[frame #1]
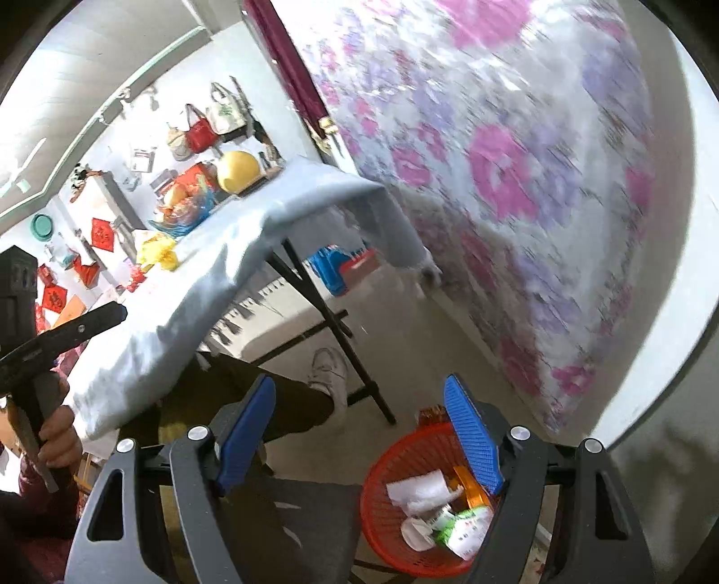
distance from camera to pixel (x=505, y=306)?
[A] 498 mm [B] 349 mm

B

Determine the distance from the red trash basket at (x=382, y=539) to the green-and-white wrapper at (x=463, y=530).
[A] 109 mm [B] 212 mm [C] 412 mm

A

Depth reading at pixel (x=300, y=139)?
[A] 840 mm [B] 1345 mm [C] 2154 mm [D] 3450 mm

C

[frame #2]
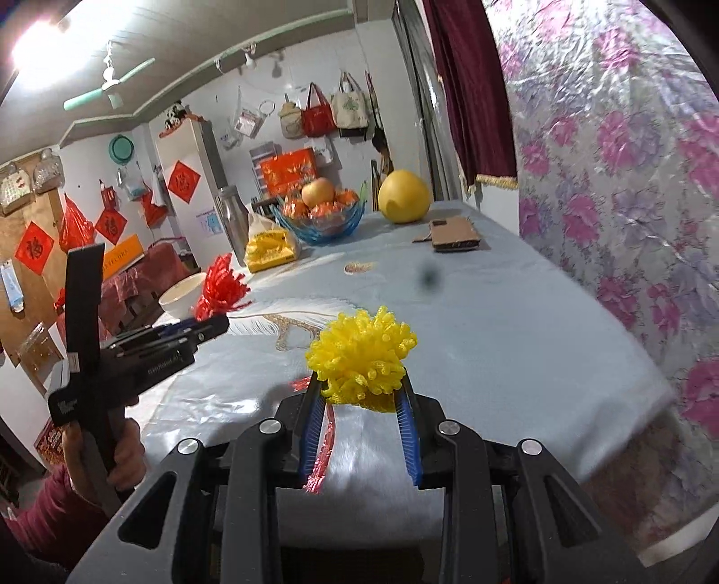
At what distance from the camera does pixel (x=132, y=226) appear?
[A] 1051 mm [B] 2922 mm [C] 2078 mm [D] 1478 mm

C

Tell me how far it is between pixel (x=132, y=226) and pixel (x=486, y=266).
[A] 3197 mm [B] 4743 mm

A

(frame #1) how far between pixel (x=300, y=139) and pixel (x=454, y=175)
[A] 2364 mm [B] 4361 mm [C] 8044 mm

A

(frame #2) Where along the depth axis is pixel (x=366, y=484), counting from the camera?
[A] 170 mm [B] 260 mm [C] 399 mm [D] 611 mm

A

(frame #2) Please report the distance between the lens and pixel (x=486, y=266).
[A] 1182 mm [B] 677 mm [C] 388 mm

C

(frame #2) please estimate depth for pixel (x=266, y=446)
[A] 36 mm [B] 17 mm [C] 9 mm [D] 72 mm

D

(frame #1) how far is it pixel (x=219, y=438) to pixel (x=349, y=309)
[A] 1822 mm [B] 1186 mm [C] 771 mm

B

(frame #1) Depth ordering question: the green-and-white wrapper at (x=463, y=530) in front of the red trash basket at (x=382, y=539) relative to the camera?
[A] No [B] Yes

B

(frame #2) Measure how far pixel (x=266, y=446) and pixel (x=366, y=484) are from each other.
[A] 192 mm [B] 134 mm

B

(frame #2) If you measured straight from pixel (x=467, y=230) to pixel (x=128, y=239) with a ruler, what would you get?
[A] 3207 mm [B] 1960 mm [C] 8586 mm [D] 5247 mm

B

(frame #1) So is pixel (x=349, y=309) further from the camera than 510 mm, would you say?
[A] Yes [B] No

A

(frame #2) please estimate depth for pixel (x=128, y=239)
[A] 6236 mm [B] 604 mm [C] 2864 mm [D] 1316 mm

D

